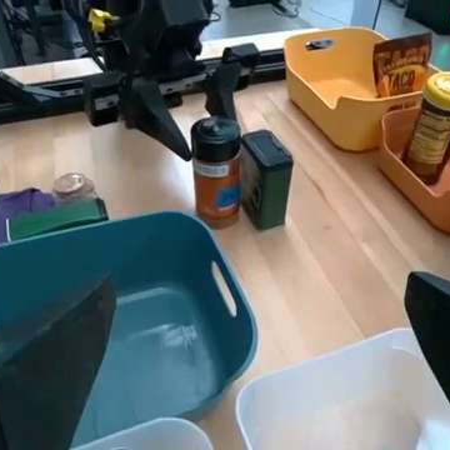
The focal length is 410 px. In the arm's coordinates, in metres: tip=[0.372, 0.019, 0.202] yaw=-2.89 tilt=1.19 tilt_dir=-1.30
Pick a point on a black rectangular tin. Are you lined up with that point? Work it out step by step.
Black rectangular tin: pixel (268, 175)
Going straight down, the gripper lands: below the image
Error right in the image ~ 0.025 m
Error up in the image ~ 0.233 m
Image right, in the arm's axes = (cos(yaw), sin(yaw)) = (cos(-2.89), sin(-2.89)) = (-0.969, -0.249)
Image up, in the arm's axes = (-sin(yaw), cos(yaw)) = (0.249, -0.969)
Move = error right * image right + error up * image up = 0.025 * (-0.969, -0.249) + 0.233 * (0.249, -0.969) = (0.034, -0.232) m
Target = tip + move = (0.372, 0.019) + (0.034, -0.232) = (0.406, -0.213) m
Distance to move = sqrt(0.034**2 + (-0.232)**2) = 0.234 m
Lined up (within 0.02 m)? 0.234 >= 0.02, so no
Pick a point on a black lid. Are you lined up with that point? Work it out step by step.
Black lid: pixel (216, 136)
Going straight down, the gripper lands: below the image
Error right in the image ~ -0.020 m
Error up in the image ~ 0.245 m
Image right, in the arm's axes = (cos(yaw), sin(yaw)) = (cos(-2.89), sin(-2.89)) = (-0.969, -0.249)
Image up, in the arm's axes = (-sin(yaw), cos(yaw)) = (0.249, -0.969)
Move = error right * image right + error up * image up = -0.020 * (-0.969, -0.249) + 0.245 * (0.249, -0.969) = (0.080, -0.232) m
Target = tip + move = (0.372, 0.019) + (0.080, -0.232) = (0.452, -0.213) m
Distance to move = sqrt(0.080**2 + (-0.232)**2) = 0.245 m
Lined up (within 0.02 m)? 0.245 >= 0.02, so no
